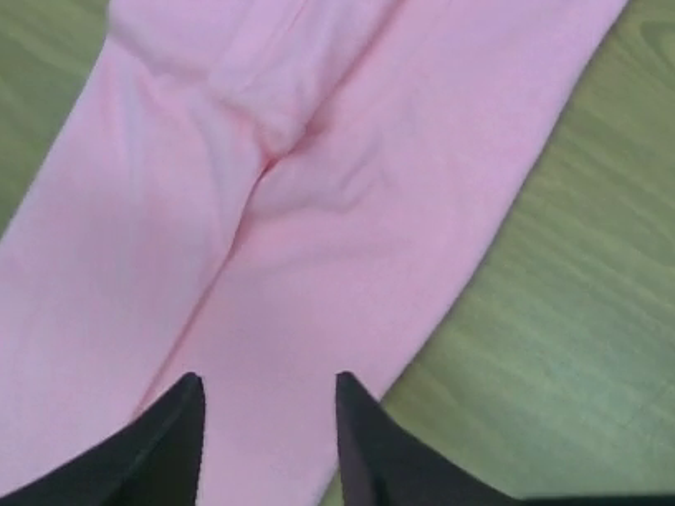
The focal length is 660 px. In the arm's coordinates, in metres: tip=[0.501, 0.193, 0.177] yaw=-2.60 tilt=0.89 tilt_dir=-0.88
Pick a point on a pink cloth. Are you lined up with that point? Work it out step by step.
Pink cloth: pixel (300, 141)
Spot straight below the gripper: (344, 344)
Offset right in the image ≈ -0.018 m
Offset up in the image ≈ 0.094 m
Image right, in the arm's axes = (cos(yaw), sin(yaw)) = (cos(-2.60), sin(-2.60)) = (-0.857, -0.516)
Image up, in the arm's axes = (-sin(yaw), cos(yaw)) = (0.516, -0.857)
Move = offset right × image right + offset up × image up = -0.018 × (-0.857, -0.516) + 0.094 × (0.516, -0.857) = (0.064, -0.071) m
Goal = tip + move = (0.501, 0.193) + (0.064, -0.071) = (0.565, 0.122) m
Length of the move = √(0.064² + (-0.071)²) = 0.096 m
Lined up (within 0.02 m)? 0.096 ≥ 0.02, so no
